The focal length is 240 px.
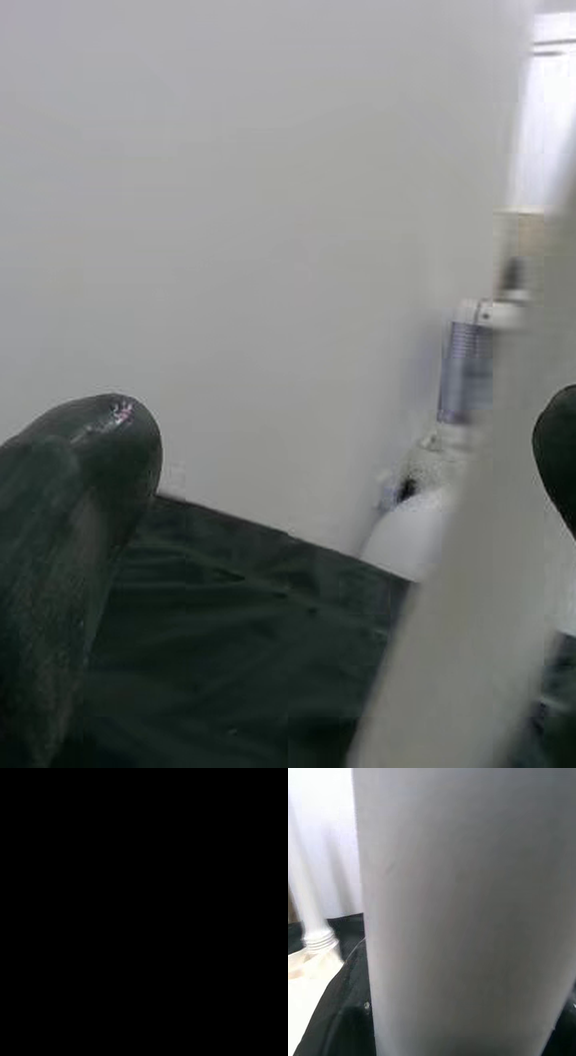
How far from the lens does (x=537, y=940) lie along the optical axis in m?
0.05

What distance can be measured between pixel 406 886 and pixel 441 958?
17 mm

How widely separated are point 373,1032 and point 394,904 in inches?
1.40

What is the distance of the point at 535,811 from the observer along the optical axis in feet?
0.13

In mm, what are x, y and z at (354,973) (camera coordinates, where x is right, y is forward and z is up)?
(-21, 64, -16)

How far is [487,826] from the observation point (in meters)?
0.04

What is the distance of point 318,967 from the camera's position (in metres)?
0.39

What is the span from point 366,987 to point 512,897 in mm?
41

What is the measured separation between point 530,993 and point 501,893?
26 mm

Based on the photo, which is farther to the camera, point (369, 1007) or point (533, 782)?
point (369, 1007)

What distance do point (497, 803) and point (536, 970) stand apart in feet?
0.12

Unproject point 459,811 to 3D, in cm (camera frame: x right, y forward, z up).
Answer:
(0.5, 4.1, 1.7)

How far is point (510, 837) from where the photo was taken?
1.64 inches

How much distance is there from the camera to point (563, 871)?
4.5 cm

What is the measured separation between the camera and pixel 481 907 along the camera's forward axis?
0.05 meters

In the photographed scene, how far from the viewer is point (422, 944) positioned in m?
0.05

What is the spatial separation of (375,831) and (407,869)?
0.01 meters

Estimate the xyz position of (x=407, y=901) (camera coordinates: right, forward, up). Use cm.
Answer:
(-0.5, 4.9, 0.2)

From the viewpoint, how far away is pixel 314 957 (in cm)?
40.3
